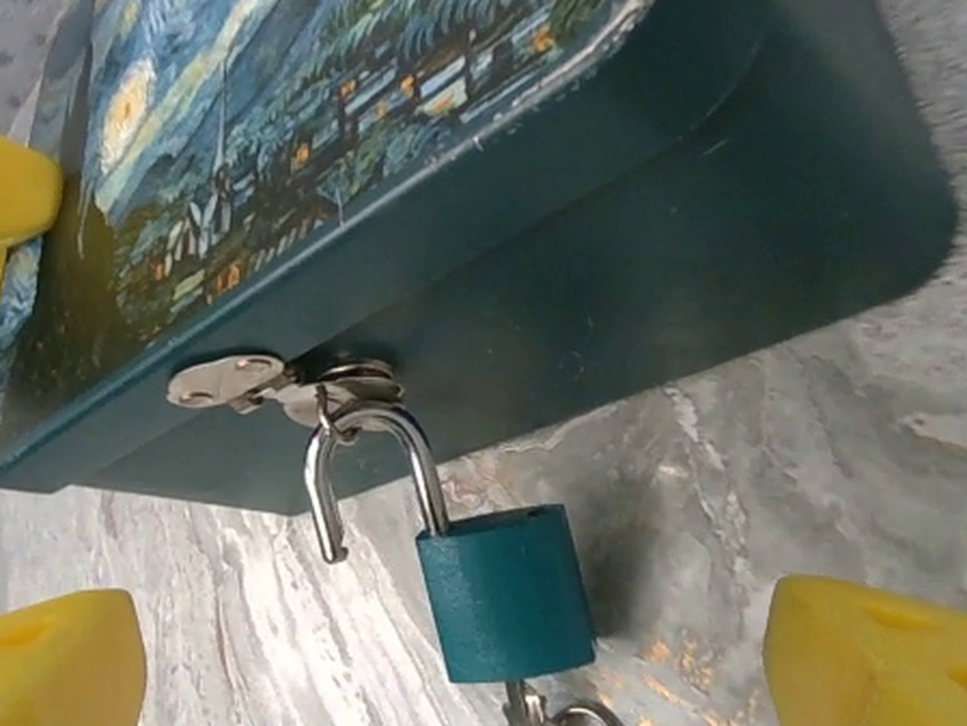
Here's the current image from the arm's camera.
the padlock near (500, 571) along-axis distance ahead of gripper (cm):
3
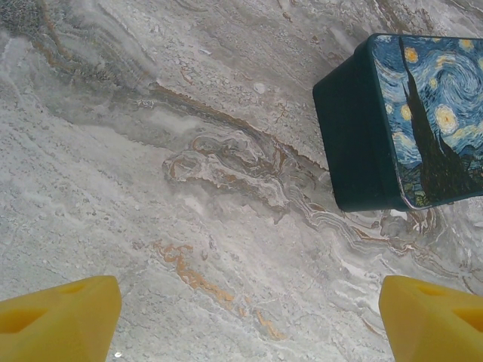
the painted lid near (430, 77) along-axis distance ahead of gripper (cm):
17
